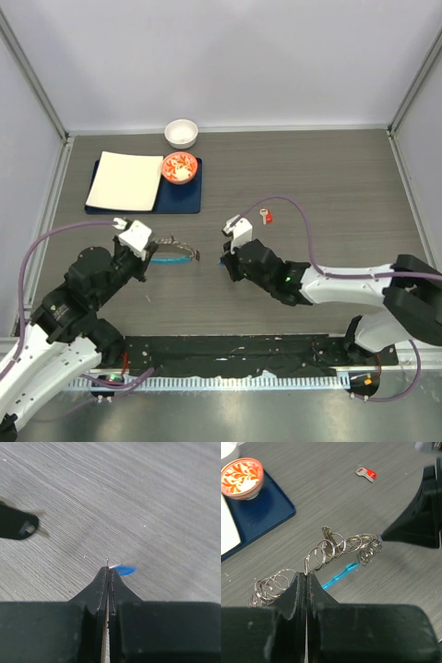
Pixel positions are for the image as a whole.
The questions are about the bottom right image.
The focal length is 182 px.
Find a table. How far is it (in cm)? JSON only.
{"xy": [369, 598], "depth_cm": 33.1}
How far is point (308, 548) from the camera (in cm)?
38.5
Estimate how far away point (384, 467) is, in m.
0.45
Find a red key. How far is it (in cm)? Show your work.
Pixel: (366, 473)
Opposite edges: (357, 469), (375, 478)
Apparent size = sqrt((375 - 357)^2 + (478 - 469)^2) = 20 px
Real size ≈ 5.0 cm
Distance = focal length * real size / apparent size = 182 * 5.0 / 20 = 45.5 cm
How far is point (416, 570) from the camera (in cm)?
34.0
